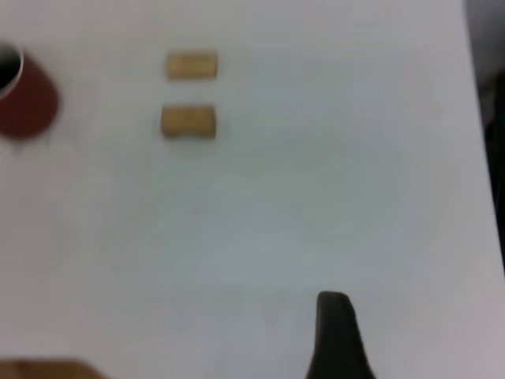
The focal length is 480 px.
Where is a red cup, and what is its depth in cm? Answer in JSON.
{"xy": [28, 95], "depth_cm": 53.7}
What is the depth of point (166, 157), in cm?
56.9
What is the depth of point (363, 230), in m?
0.528
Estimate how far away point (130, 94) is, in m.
0.599
